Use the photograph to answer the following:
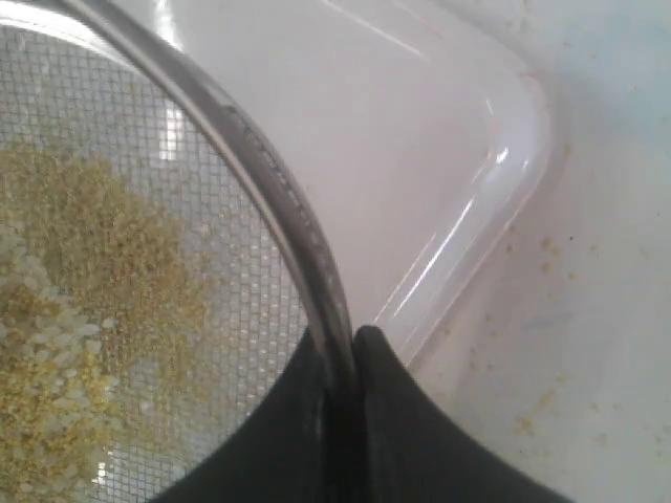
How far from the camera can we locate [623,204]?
171 mm

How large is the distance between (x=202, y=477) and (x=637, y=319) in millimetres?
164

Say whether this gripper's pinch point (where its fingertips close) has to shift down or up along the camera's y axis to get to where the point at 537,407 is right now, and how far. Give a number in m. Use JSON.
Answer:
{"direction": "down", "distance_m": 0.030}

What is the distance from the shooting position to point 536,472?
193mm

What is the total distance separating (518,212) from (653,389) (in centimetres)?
7.8

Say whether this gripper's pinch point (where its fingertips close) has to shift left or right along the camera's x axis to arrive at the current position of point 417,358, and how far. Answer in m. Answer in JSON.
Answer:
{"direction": "right", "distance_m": 0.029}

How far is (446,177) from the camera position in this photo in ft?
0.58

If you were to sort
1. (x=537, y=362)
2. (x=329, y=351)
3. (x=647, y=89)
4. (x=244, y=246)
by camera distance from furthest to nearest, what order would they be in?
(x=537, y=362) > (x=647, y=89) > (x=244, y=246) > (x=329, y=351)

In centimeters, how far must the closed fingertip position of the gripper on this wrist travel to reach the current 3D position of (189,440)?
5.6

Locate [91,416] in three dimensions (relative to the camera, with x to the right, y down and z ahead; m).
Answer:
(-0.071, 0.055, 0.153)

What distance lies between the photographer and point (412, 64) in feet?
0.57

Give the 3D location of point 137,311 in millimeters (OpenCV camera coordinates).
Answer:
(-55, 23, 145)

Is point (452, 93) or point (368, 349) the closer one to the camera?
point (368, 349)

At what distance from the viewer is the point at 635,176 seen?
169 millimetres

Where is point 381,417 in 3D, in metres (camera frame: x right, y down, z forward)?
(0.007, 0.028, 0.078)

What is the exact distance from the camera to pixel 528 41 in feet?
0.54

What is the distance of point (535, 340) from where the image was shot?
18.4cm

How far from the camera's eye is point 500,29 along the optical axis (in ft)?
0.54

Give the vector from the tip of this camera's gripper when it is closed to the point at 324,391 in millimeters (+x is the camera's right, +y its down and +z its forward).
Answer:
(-3, -6, -31)

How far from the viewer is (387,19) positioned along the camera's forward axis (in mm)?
171

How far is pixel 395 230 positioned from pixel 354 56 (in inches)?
2.41

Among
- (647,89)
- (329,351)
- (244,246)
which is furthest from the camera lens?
(647,89)

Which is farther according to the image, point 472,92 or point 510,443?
point 510,443

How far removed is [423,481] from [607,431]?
0.517 feet

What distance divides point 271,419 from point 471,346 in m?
0.12

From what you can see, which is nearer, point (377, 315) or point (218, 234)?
point (218, 234)
